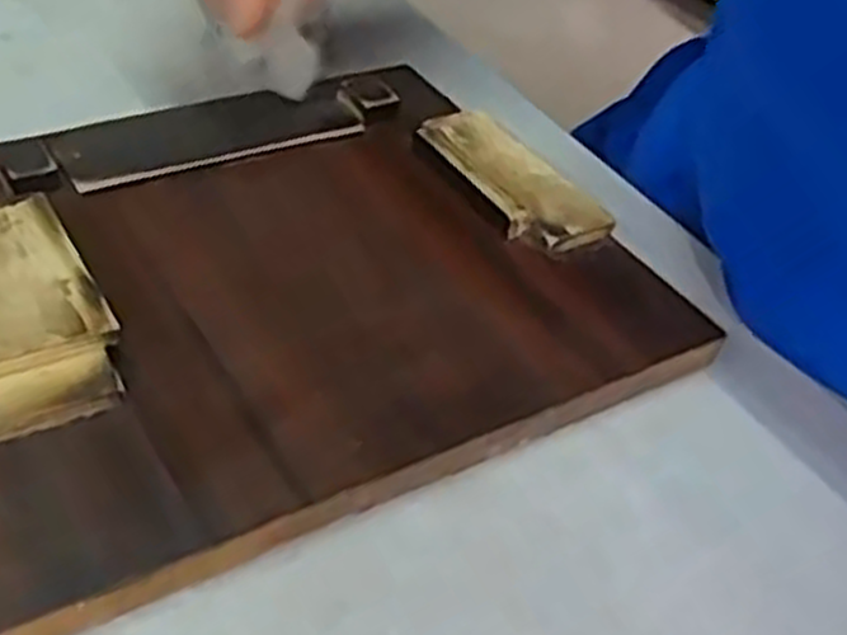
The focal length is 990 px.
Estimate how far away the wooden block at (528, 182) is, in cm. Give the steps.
Edges: (427, 120), (586, 245)
True size ~ 5.8 cm
Size in the image = sqrt((586 - 427)**2 + (245 - 120)**2) = 202 px
Depth = focal length * true size / size in the image = 990 * 5.8 / 202 = 28.4 cm
